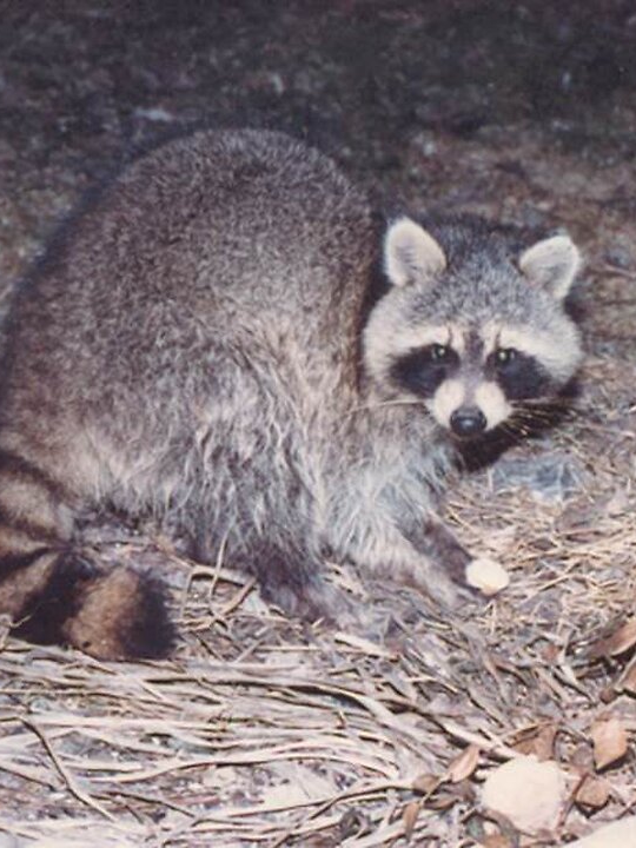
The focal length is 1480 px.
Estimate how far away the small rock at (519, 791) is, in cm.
257.0
